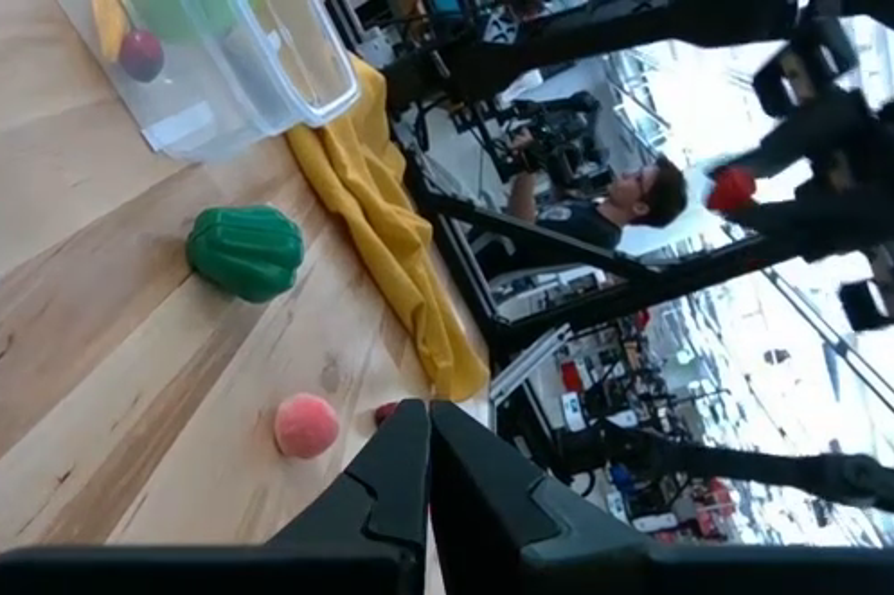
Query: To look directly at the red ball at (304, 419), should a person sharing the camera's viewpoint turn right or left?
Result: Left.
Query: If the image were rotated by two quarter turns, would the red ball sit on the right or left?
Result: Right.
